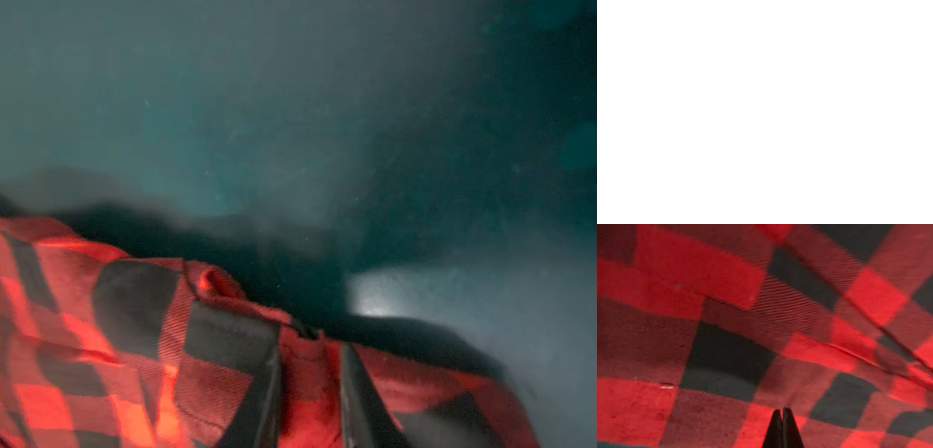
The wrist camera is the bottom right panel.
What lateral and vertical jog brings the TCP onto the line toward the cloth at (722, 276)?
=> 26 mm to the left / 68 mm up
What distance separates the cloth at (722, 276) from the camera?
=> 80 mm
